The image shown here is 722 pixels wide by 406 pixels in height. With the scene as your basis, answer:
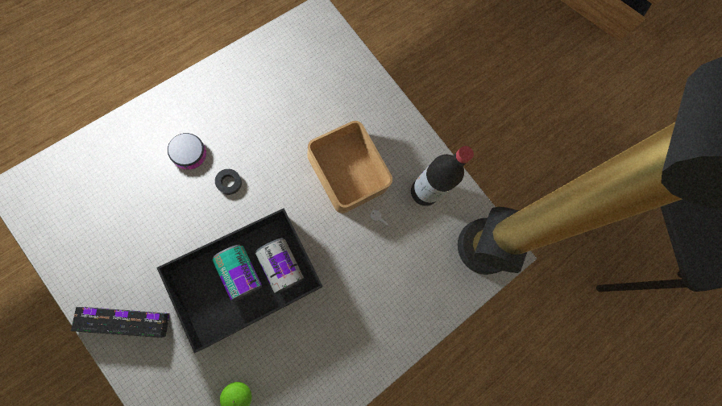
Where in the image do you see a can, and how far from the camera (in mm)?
(280, 265), 994 mm

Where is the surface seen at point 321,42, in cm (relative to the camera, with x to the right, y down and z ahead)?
(-10.9, -43.8, 121.7)

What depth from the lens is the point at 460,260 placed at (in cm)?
112.9

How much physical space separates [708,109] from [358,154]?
2.652 ft

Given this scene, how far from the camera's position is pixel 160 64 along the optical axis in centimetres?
179.5

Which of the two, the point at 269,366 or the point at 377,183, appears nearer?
the point at 269,366

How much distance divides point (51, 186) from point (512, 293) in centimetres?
155.9

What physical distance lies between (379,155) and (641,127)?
1.547 meters

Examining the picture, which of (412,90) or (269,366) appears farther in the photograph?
(412,90)

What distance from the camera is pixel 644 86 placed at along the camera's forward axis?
2.069 m

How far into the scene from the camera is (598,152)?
1.960 metres

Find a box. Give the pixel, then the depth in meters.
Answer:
(120,321), 0.963 meters

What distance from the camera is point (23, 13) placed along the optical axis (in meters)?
1.770

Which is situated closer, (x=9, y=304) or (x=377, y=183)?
(x=377, y=183)

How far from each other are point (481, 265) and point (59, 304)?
97.3 cm

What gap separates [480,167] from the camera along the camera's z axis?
1.872m

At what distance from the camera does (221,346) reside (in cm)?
101.3

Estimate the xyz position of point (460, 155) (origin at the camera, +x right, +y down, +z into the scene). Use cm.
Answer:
(19.3, -9.3, 86.5)

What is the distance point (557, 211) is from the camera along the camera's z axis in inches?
27.98
